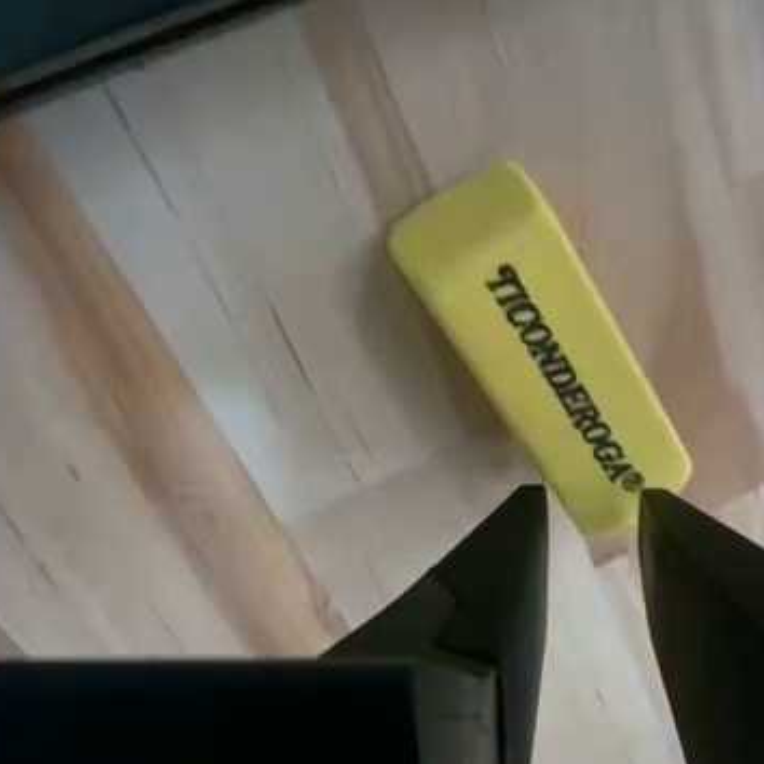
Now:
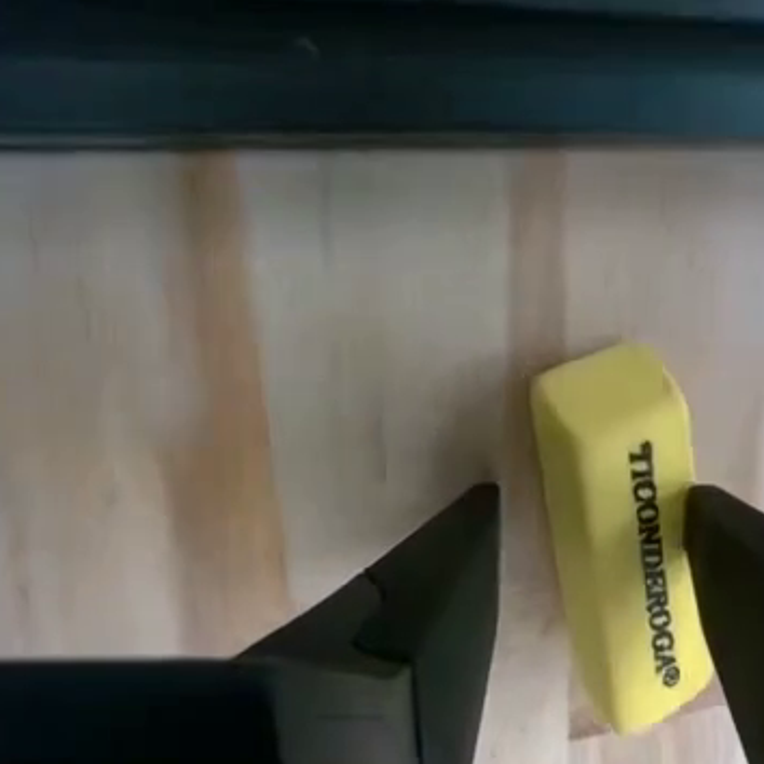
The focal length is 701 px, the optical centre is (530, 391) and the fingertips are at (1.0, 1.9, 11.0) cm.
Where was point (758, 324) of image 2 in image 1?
[645, 99]
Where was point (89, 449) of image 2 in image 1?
[33, 435]
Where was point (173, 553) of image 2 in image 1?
[153, 506]
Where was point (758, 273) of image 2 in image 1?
[624, 43]
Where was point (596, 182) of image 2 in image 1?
[394, 5]
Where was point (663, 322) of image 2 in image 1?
[530, 130]
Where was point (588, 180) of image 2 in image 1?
[384, 5]
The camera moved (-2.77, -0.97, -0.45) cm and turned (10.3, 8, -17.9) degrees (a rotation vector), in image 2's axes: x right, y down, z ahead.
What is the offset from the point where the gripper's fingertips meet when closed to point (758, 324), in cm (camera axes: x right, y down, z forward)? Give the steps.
Same point in image 1: (645, 99)
Lens distortion: small
Without the rotation = (645, 99) rotated by (-10.3, -8, 17.9) degrees = (603, 271)
Parallax in x = 603 - 758 = -155 px
Pixels from centre = 603 - 530 = 73 px
Depth = (focal length * move right - pixels from centre * move ahead) / parallax = (701 * (-2.77) - 73 * (-0.45)) / (-155) = (-1941.77 - (-32.85)) / (-155) = -1908.92 / (-155) = 12.3 cm
Right of the camera = (x - centre x) * depth / focal length = (758 - 530) * 12.3 / 701 = 4.0 cm
Down from the camera = (y - centre y) * depth / focal length = (324 - 391) * 12.3 / 701 = -1.2 cm
Offset = (right, down, depth) - fingertips = (4.0, -1.2, 12.3) - (1.0, 1.9, 11.0) = (3.0, -3.1, 1.3) cm
Between the fingers? no
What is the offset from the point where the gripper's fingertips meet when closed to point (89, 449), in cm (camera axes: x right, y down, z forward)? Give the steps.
Same point in image 1: (33, 435)
Lens distortion: small
Without the rotation = (33, 435) rotated by (-10.3, -8, 17.9) degrees = (-143, 381)
Parallax in x = -143 - 89 = -232 px
Pixels from centre = -143 - 530 = -673 px
Depth = (focal length * move right - pixels from centre * move ahead) / parallax = (701 * (-2.77) - (-673) * (-0.45)) / (-232) = (-1941.77 - 302.85) / (-232) = -2244.62 / (-232) = 9.7 cm
Right of the camera = (x - centre x) * depth / focal length = (89 - 530) * 9.7 / 701 = -6.1 cm
Down from the camera = (y - centre y) * depth / focal length = (449 - 391) * 9.7 / 701 = 0.8 cm
Offset = (right, down, depth) - fingertips = (-6.1, 0.8, 9.7) - (1.0, 1.9, 11.0) = (-7.1, -1.1, -1.3) cm
Between the fingers? no
